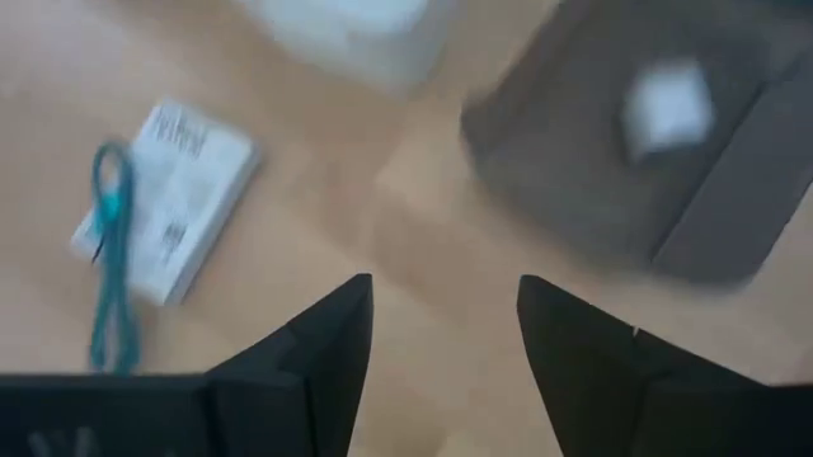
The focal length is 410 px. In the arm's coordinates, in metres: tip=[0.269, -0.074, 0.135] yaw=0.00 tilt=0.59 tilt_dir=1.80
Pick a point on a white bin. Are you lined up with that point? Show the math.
White bin: pixel (374, 39)
Where the gripper would land: (460, 308)
Error right in the picture ≈ -0.039 m
Error up in the picture ≈ 0.136 m
Picture right, in the arm's axes = (cos(yaw), sin(yaw)) = (cos(0.00), sin(0.00)) = (1.000, 0.000)
Picture up, in the arm's axes = (-sin(yaw), cos(yaw)) = (0.000, 1.000)
Move = error right × picture right + error up × picture up = -0.039 × (1.000, 0.000) + 0.136 × (0.000, 1.000) = (-0.039, 0.136) m
Goal = tip + move = (0.269, -0.074) + (-0.039, 0.136) = (0.230, 0.062) m
Distance to move = √((-0.039)² + 0.136²) = 0.141 m
Lined up (within 0.02 m)? 0.141 ≥ 0.02, so no
